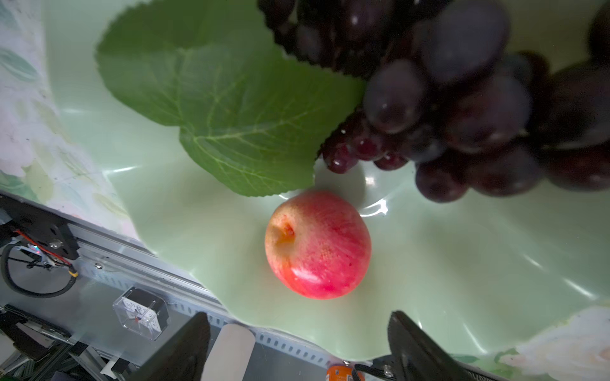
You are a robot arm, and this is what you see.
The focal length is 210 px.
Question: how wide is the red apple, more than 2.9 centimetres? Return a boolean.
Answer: True

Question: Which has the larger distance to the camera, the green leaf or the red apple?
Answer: The red apple.

